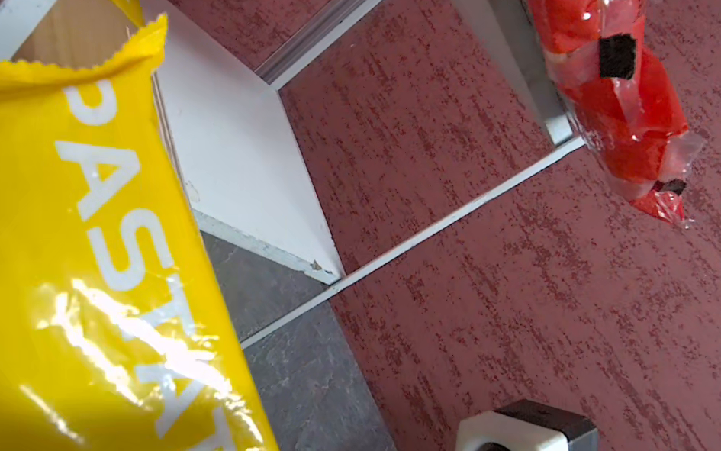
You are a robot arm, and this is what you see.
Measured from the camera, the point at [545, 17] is 0.18 metres away.
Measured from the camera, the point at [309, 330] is 0.66 metres away.
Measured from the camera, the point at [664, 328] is 0.68 metres away.
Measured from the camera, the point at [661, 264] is 0.68 metres away.
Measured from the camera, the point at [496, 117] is 0.76 metres away.
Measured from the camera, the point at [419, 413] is 0.77 metres away.
